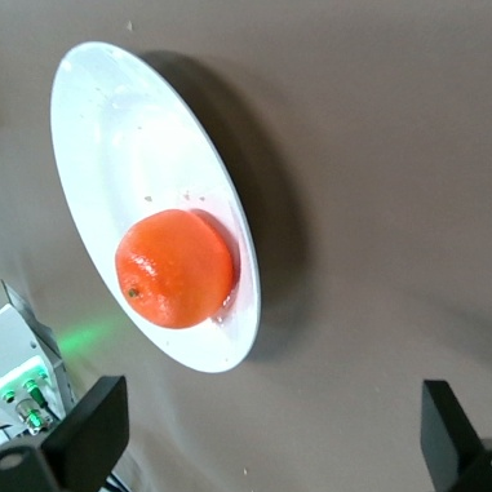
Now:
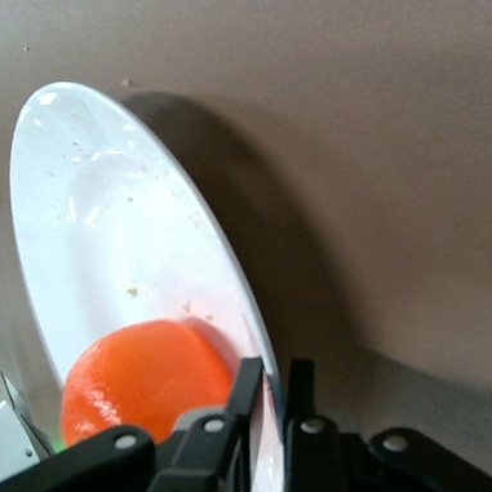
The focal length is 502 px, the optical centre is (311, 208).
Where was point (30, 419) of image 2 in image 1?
[33, 316]
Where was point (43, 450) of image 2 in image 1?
[43, 343]
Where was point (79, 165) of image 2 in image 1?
[96, 84]
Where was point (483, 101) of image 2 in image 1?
[342, 42]
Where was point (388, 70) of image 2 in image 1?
[295, 23]
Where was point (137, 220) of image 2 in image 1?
[138, 125]
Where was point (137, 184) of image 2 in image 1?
[139, 98]
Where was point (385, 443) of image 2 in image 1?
on the gripper
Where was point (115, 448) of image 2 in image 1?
on the gripper
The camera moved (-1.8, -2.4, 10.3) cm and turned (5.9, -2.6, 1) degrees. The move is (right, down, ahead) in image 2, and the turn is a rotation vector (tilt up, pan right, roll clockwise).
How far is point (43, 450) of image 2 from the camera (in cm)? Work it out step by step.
Match in image 1: (43, 343)
Lens distortion: small
With the camera's turn undone = (43, 343) rotated by (-5.9, 2.6, -1) degrees = (66, 401)
Parallax in y = 401 - 450 = -49 px
Pixels from centre = 401 - 208 = 193 px
Depth = (focal length × move down - pixels from centre × move ahead) / parallax = (502 × (-2.4) - 193 × 10.3) / (-49) = (-1204.8 - 1987.9) / (-49) = -3192.7 / (-49) = 65.2 cm
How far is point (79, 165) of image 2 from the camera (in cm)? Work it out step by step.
Match in image 1: (96, 84)
Lens distortion: small
With the camera's turn undone = (96, 84) rotated by (-5.9, 2.6, -1) degrees = (125, 143)
Parallax in x = 125 - 79 = 46 px
Pixels from centre = 125 - 311 = -186 px
Depth = (focal length × move right - pixels from centre × move ahead) / parallax = (502 × (-1.8) - (-186) × 10.3) / 46 = (-903.6 - (-1915.8)) / 46 = 1012.2 / 46 = 22.0 cm
